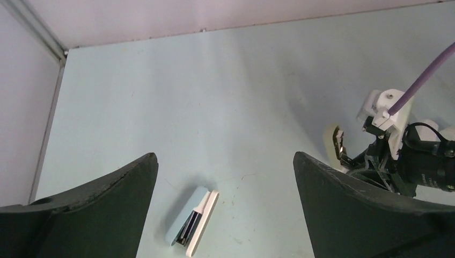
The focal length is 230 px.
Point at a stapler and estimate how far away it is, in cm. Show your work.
Pixel: (185, 232)
Edges: (179, 214), (206, 225)
Apparent span = √((206 − 179)² + (225 − 214)²) = 29 px
True span ≈ 4.5 cm
Depth = focal length × true span / apparent span = 230 × 4.5 / 29 = 35.7 cm
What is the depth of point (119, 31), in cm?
56.9
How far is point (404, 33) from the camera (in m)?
0.59
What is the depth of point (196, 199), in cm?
37.0
